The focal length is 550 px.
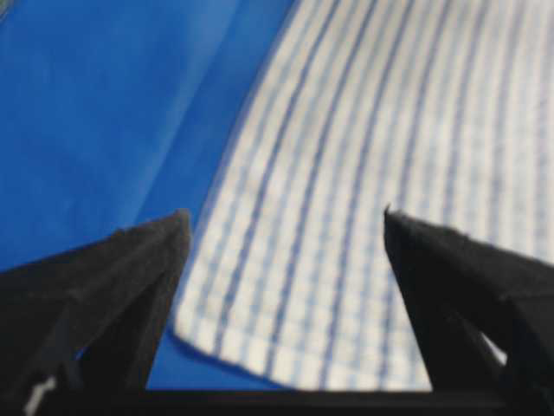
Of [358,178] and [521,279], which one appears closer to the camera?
[521,279]

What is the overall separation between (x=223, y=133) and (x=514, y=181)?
0.595 ft

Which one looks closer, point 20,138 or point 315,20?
point 20,138

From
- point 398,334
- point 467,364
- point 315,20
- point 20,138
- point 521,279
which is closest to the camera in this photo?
point 521,279

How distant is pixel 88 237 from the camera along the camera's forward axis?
0.310 metres

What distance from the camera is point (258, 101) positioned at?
0.368 meters

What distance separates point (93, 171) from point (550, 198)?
27.4 centimetres

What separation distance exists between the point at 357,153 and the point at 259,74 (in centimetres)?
9.4

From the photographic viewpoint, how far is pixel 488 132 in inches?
13.92

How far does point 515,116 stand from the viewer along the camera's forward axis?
362 millimetres

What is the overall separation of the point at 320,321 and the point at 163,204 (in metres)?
0.114

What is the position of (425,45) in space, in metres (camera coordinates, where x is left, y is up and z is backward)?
(-0.115, 0.115, -0.399)

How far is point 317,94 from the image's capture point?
0.372 metres

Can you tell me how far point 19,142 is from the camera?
1.124 feet

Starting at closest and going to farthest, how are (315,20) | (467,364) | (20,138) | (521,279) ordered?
(521,279) → (467,364) → (20,138) → (315,20)

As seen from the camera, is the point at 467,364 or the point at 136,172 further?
the point at 136,172

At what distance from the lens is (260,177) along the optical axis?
335 mm

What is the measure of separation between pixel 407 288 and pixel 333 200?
187 millimetres

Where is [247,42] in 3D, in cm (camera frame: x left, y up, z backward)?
(1.5, 11.8, -40.2)

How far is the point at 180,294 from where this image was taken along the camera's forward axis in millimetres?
294

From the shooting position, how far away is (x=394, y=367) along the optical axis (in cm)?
27.6

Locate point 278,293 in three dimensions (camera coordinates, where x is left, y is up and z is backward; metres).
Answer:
(-0.006, -0.048, -0.296)

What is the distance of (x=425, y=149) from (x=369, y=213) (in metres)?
0.060
